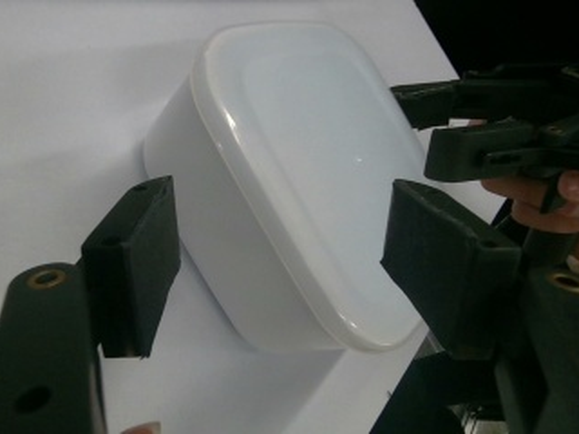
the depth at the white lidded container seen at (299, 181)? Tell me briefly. 5 inches from the camera.
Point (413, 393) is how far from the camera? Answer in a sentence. It's about 9 inches away.
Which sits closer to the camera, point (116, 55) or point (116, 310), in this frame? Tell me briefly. Point (116, 310), it seems.
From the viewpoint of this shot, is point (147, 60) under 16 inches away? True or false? true
